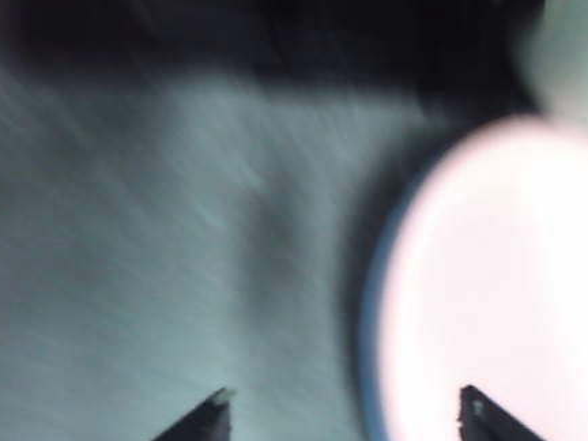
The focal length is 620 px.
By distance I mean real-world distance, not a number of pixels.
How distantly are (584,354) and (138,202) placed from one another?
0.212 m

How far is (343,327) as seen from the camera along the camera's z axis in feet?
0.784

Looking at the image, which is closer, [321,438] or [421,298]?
[321,438]

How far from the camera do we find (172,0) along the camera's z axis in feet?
0.703

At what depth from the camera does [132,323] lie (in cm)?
20.8

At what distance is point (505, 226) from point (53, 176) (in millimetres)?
183

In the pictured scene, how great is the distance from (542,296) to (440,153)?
8.1 cm

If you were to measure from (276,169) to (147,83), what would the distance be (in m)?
0.054

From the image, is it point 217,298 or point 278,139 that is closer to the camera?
point 217,298

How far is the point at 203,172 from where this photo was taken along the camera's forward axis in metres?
0.226

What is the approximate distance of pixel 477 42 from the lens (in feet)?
0.777

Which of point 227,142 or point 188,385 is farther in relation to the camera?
point 227,142

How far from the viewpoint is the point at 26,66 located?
0.683 feet

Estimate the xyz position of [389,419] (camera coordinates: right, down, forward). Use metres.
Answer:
(0.035, 0.072, 0.218)

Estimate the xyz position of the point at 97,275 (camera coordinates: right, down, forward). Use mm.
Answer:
(-63, 18, 206)

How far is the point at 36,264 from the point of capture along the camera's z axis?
0.653 feet

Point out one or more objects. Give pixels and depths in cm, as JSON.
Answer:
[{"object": "pink plate", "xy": [554, 342], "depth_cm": 27.4}]

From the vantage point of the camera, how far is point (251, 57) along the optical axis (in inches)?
9.12
